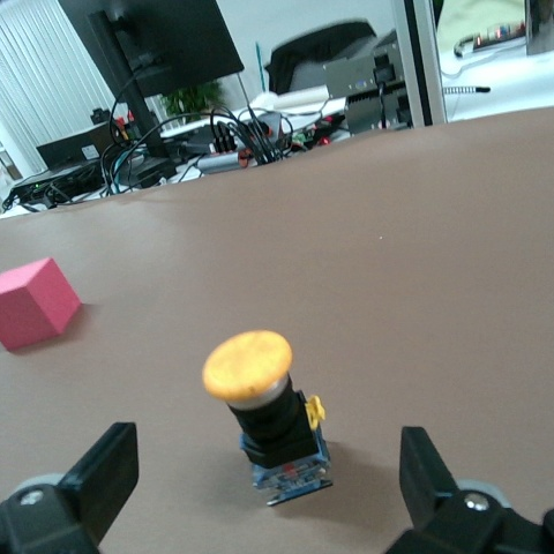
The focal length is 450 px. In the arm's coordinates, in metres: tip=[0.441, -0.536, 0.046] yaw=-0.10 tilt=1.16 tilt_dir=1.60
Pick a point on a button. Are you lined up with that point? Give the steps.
Button: pixel (266, 416)
Going straight down, the gripper lands at: (312, 535)
Error right in the image: about -0.003 m
Error up in the image: about 0.020 m
Image right, in the arm's axes = (cos(yaw), sin(yaw)) = (cos(-0.10), sin(-0.10)) = (0.995, -0.100)
Image up, in the arm's axes = (-sin(yaw), cos(yaw)) = (0.100, 0.995)
Move = error right * image right + error up * image up = -0.003 * (0.995, -0.100) + 0.020 * (0.100, 0.995) = (-0.001, 0.020) m
New position = tip + move = (0.441, -0.536) + (-0.001, 0.020) = (0.440, -0.516) m
Distance to move = sqrt((-0.001)^2 + 0.020^2) = 0.02002 m
Lined up (within 0.02 m)? 0.02002 >= 0.02, so no
